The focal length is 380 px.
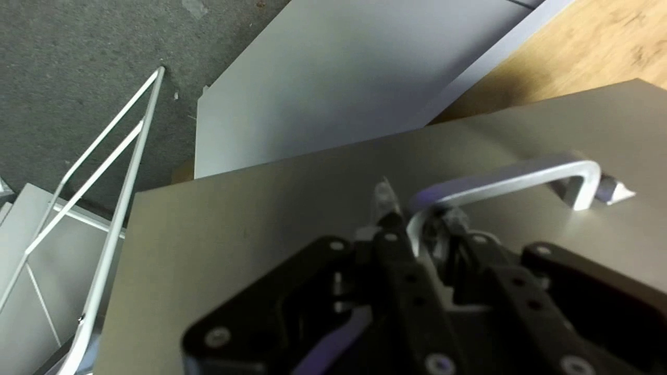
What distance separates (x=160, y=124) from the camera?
1.250m

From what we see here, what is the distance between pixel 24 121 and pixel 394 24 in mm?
1151

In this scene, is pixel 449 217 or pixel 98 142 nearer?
pixel 449 217

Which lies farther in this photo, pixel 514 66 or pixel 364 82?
pixel 364 82

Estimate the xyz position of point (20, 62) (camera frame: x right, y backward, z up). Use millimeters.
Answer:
(-868, -1050, 341)

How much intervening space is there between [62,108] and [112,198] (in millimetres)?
340

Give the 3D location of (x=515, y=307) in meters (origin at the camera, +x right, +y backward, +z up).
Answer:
(0.041, -0.087, -0.028)

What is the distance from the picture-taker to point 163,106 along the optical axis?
1220 millimetres

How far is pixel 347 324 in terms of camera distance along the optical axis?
121mm

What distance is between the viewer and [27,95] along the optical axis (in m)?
1.101

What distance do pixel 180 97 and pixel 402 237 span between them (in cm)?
124.3

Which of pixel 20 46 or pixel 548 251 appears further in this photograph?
pixel 20 46

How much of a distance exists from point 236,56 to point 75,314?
84.6cm

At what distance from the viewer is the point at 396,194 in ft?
0.685

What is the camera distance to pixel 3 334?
852 mm

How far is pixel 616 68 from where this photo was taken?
16.50 inches

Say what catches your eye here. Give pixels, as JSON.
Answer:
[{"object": "silver bar handle", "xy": [510, 184]}]

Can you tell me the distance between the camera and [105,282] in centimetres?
50.4
